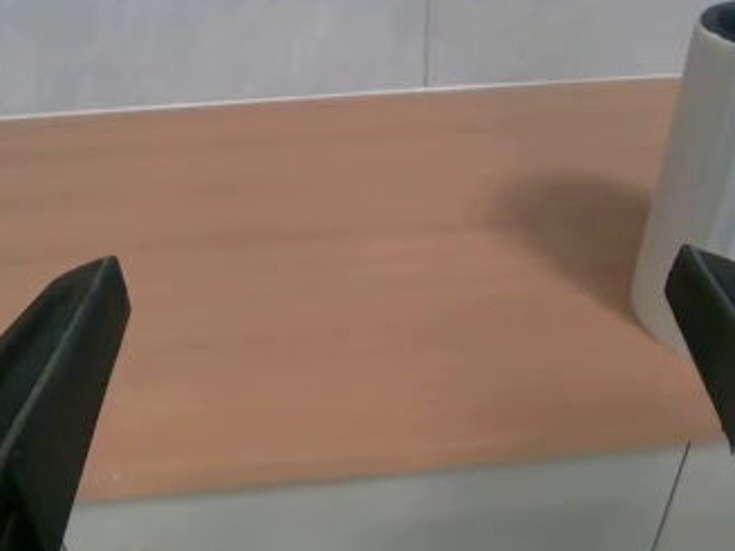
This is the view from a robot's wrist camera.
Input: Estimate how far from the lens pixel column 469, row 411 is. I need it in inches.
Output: It's 17.6 in away.
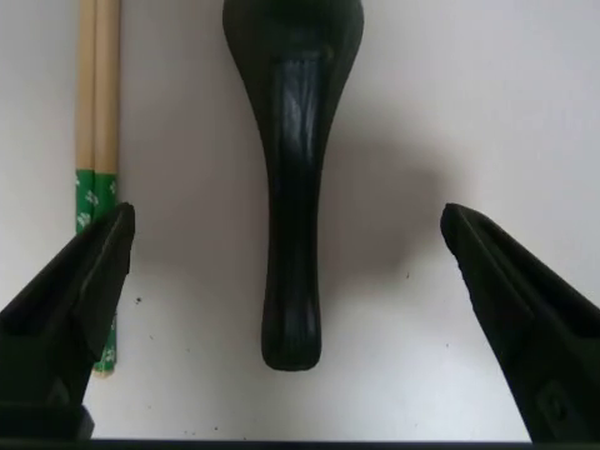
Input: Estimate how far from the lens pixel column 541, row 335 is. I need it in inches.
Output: It's 3.5 in away.
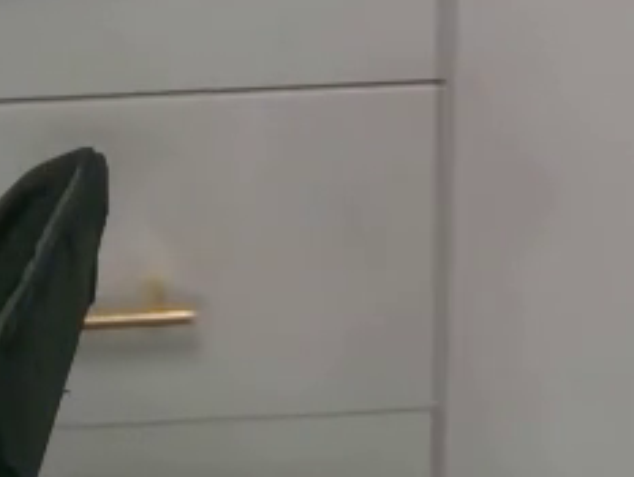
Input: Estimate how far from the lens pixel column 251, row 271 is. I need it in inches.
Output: It's 20.5 in away.
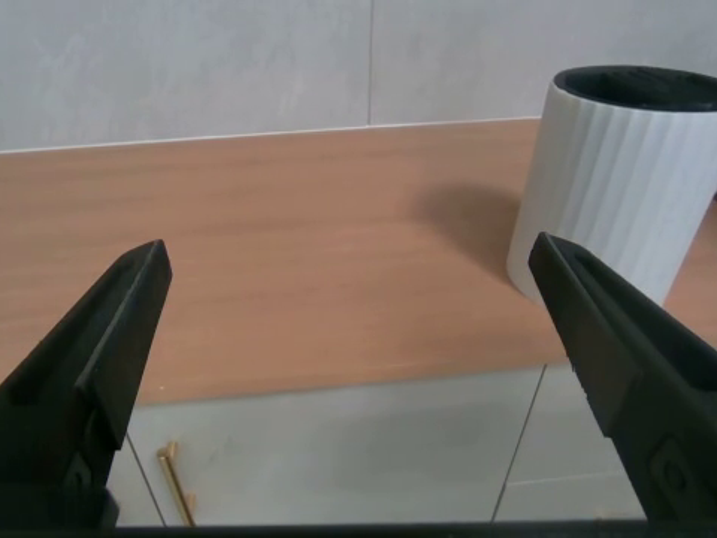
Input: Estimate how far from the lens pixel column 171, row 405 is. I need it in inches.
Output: It's 15.5 in away.
